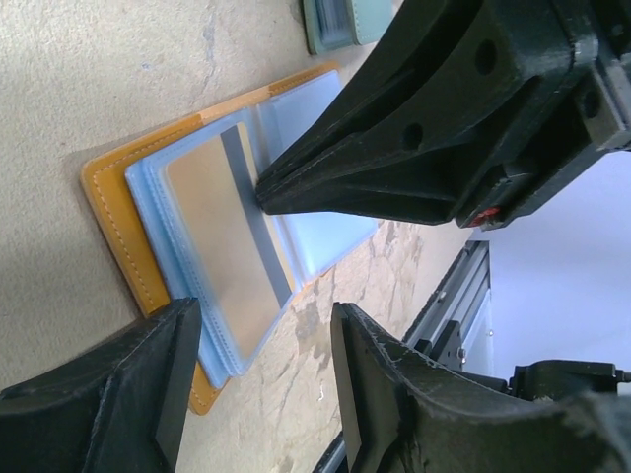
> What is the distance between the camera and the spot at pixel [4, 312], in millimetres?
107 millimetres
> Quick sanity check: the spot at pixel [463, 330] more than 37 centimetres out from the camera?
yes
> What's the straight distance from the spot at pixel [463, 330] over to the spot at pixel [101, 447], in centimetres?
51.1 centimetres
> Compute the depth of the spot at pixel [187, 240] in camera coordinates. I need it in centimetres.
14.7 centimetres
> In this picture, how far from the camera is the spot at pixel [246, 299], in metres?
0.178 metres
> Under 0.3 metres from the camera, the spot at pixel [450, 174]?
yes
